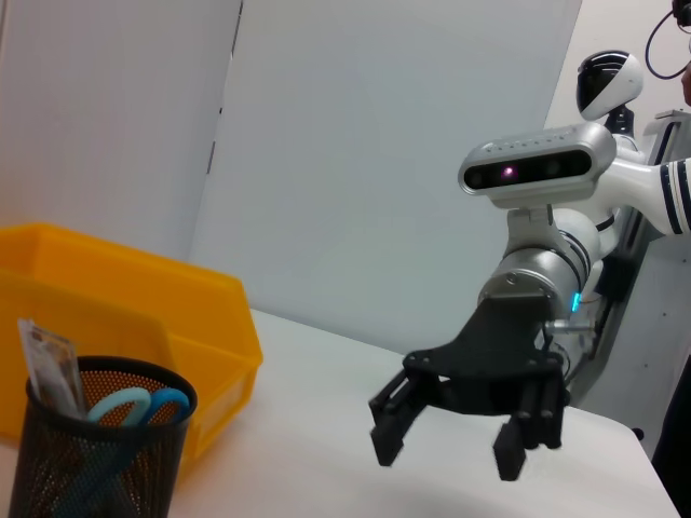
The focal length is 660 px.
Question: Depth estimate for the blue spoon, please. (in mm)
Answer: There isn't a blue spoon in this view.

Question: Estimate the distance from the camera to the pen holder. (in mm)
Answer: Maybe 303 mm.

